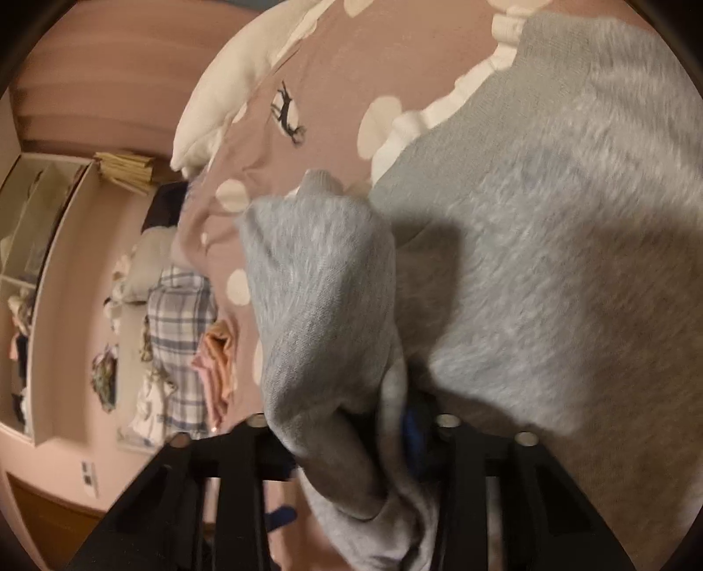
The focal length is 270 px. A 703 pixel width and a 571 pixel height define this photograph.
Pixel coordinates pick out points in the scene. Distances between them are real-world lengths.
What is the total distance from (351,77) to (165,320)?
3.118 feet

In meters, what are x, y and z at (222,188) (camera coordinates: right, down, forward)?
(-0.238, -0.211, 0.432)

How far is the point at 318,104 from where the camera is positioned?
0.27 m

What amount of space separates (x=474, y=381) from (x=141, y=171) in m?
1.70

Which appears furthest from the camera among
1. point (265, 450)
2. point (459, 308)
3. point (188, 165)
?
point (188, 165)

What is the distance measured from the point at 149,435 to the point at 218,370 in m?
0.58

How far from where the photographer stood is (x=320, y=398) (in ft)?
0.25

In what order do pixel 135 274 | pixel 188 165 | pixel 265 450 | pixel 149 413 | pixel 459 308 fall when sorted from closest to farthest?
pixel 265 450, pixel 459 308, pixel 188 165, pixel 149 413, pixel 135 274

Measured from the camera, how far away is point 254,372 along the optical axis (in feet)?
1.31

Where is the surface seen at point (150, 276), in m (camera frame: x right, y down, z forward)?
(-0.942, -0.117, 1.018)

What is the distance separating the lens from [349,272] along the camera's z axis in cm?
7.0

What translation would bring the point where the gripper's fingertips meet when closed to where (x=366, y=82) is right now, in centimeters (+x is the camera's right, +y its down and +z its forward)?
(1.5, -25.9, 8.0)

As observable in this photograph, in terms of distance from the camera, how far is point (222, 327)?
524 mm

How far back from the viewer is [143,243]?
1067 mm

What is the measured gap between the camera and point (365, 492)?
0.261 ft

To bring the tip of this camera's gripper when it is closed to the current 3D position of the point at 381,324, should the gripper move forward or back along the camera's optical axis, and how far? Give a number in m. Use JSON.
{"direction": "back", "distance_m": 0.046}

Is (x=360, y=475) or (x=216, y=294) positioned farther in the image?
(x=216, y=294)

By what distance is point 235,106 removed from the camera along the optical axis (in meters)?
0.40

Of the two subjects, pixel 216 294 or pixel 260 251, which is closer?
pixel 260 251

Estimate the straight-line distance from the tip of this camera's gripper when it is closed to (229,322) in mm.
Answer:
466

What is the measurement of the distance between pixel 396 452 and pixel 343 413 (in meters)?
0.02

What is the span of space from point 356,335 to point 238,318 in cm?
49.2

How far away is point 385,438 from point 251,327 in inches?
16.10

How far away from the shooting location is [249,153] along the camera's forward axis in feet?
1.28

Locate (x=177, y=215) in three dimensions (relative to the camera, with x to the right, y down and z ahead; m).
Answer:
(-0.863, -0.426, 1.095)

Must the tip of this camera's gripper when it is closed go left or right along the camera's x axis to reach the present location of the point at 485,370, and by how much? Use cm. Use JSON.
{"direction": "right", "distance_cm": 4.7}
